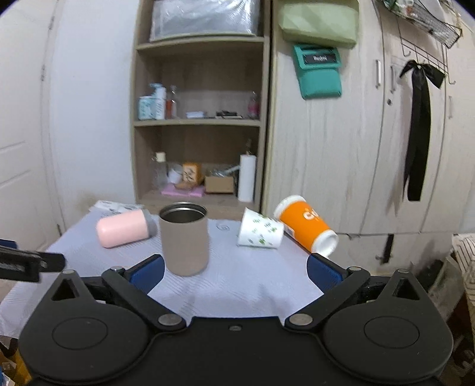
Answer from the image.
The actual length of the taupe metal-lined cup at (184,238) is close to twelve centimetres.
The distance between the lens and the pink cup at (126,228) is thirty-nine centimetres.
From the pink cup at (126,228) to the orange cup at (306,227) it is thirty-five centimetres.
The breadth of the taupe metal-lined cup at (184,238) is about seven centimetres.
